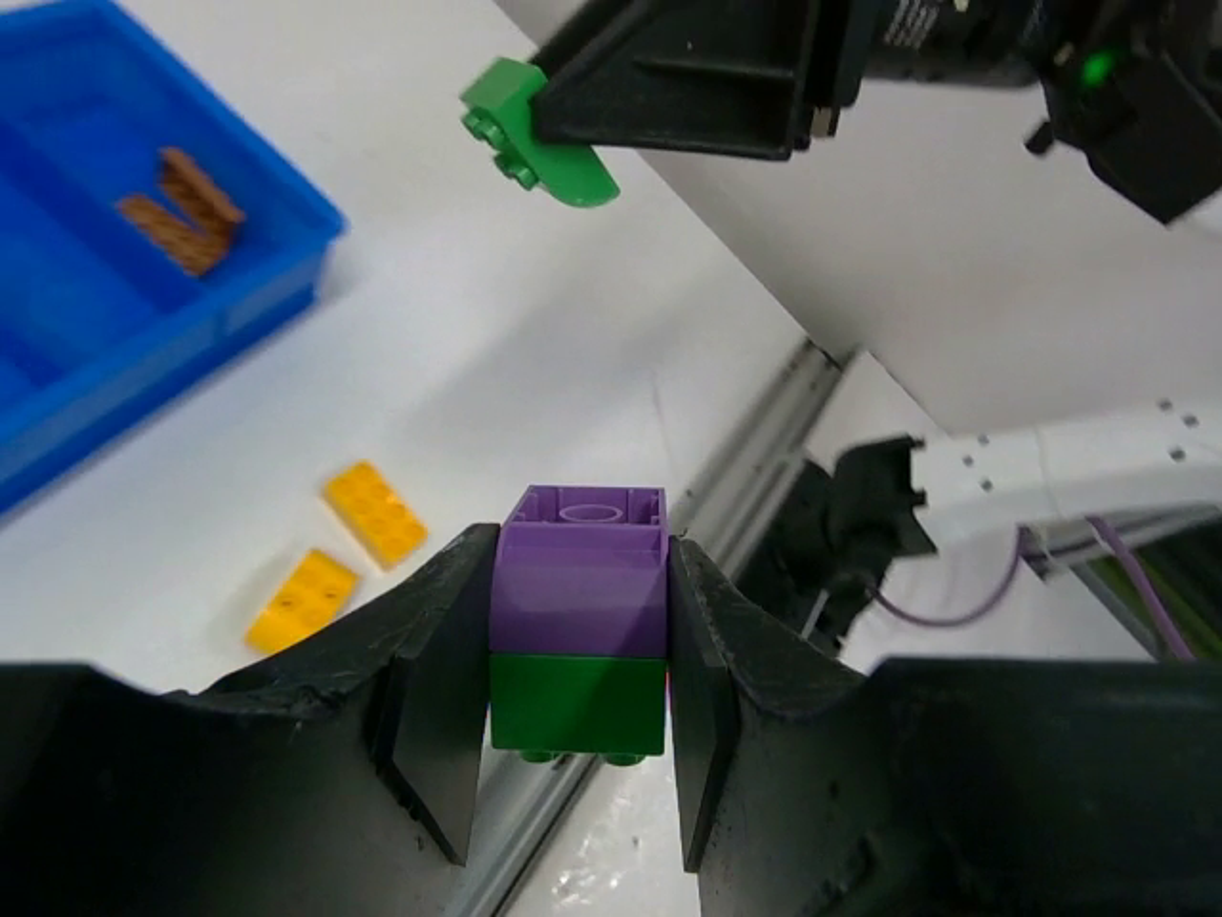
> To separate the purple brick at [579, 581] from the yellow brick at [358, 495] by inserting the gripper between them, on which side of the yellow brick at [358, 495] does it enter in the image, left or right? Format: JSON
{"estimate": "right"}
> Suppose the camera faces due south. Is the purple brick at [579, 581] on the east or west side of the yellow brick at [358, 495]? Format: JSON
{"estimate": "west"}
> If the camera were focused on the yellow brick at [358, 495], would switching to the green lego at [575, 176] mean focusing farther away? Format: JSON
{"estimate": "no"}
